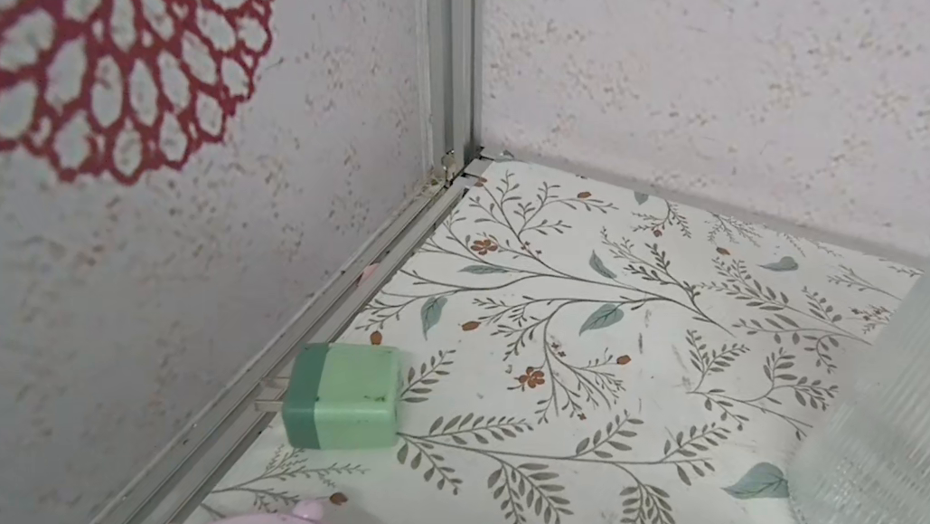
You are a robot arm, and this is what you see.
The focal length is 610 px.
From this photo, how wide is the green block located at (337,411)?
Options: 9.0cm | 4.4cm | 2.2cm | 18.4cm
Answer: 4.4cm
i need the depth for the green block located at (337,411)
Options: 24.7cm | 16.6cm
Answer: 24.7cm
